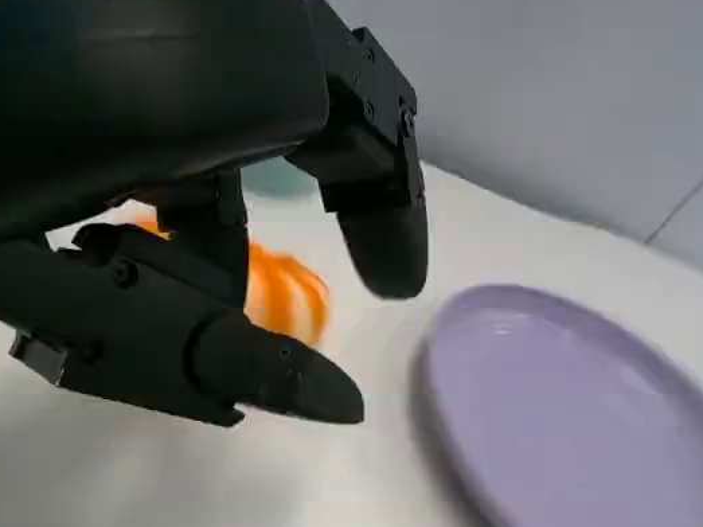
[request] How far does the surface at column 395, row 405 sit from the surface at column 699, row 448 (inches)? Number only.
[reply] 6.7
[request] Which one is less deep in the scene, the surface at column 699, row 448 or the surface at column 580, row 188?
[reply] surface at column 699, row 448
[request] How much further from the camera does the surface at column 553, row 59 appear to be than the surface at column 609, row 495 (inches)? Number only.
[reply] 9.3
[request] If I'm looking through this camera, how far away is the surface at column 343, row 355 (inches)? Number only.
[reply] 10.4
